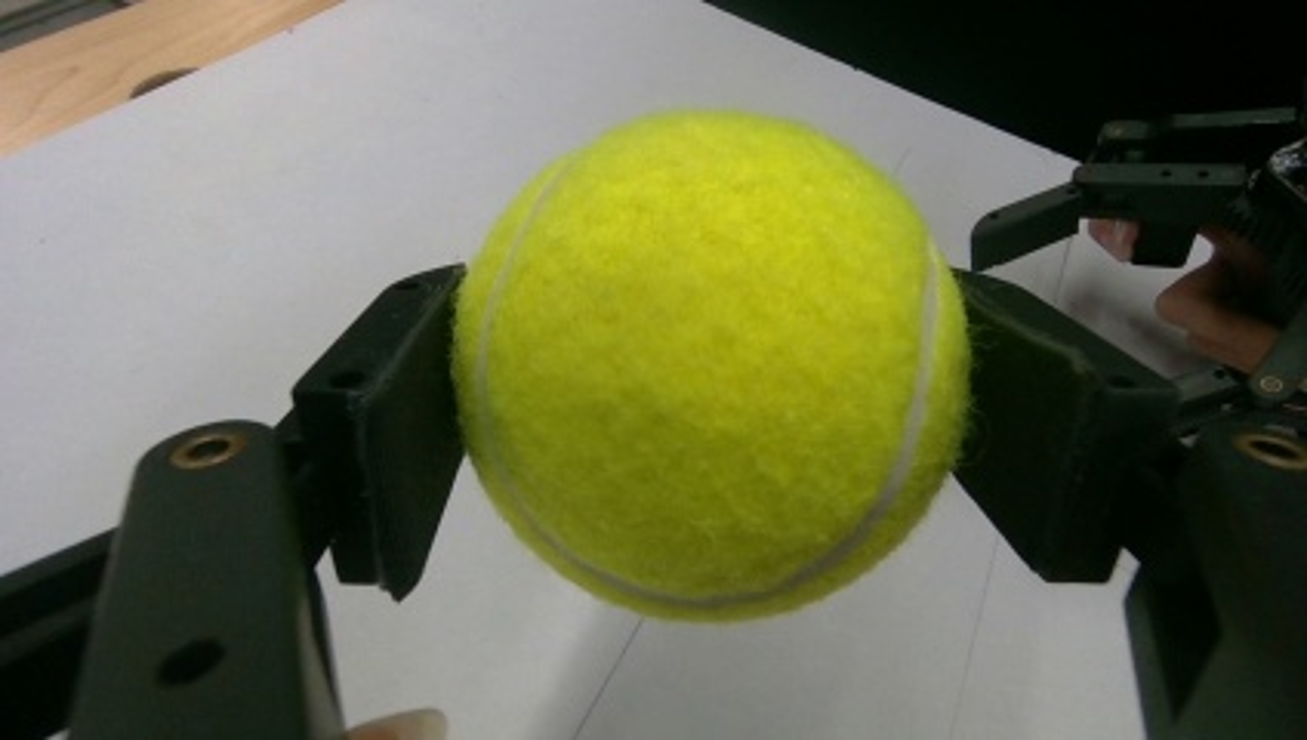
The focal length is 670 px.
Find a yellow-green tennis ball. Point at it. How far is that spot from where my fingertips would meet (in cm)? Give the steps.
Where the fingertips would meet: pixel (682, 341), depth: about 10.8 cm
Yellow-green tennis ball: pixel (710, 331), depth: about 7.6 cm
Ahead = object depth - fingertip depth = 7.6 - 10.8 = -3.2 cm
Right of the fingertips: about 0.2 cm
Down from the fingertips: about 0.0 cm
Straight-line distance = sqrt(ahead^2 + right^2 + down^2) = sqrt((-3.2)^2 + 0.2^2 + 0.0^2) = 3.2 cm
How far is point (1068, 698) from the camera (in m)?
0.203
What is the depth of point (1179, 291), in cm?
27.2
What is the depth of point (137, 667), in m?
0.049
